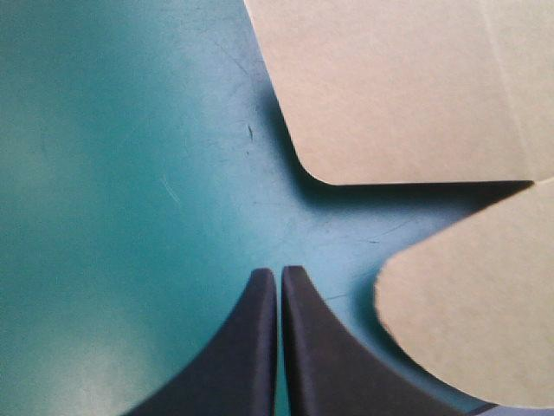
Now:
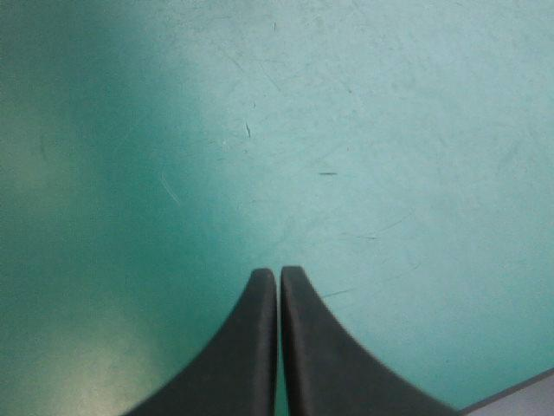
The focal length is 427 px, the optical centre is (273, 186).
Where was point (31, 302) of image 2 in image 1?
[29, 301]
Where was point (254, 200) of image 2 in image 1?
[255, 202]
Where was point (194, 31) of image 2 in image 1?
[197, 32]
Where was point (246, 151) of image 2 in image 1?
[247, 152]
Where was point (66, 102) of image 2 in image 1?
[67, 101]
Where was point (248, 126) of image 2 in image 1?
[249, 127]
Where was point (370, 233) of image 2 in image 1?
[371, 237]
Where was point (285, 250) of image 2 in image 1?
[285, 252]
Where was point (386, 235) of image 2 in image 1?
[387, 239]
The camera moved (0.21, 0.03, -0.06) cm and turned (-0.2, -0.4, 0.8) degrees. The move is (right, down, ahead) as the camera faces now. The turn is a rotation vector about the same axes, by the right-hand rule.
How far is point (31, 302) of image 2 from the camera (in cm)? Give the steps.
Match in image 1: (29, 301)
Lens distortion: small
Without the rotation = (29, 301) rotated by (0.2, 0.4, -0.8) degrees = (35, 302)
Disparity in x = 35 - 31 = 4 px, too small to triangulate
Depth ~ 21.1 cm
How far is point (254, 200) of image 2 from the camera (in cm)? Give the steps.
Match in image 1: (255, 202)
Lens distortion: small
Without the rotation = (255, 202) rotated by (0.2, 0.4, -0.8) degrees = (258, 201)
Disparity in x = 258 - 254 = 4 px, too small to triangulate
Depth ~ 22.2 cm
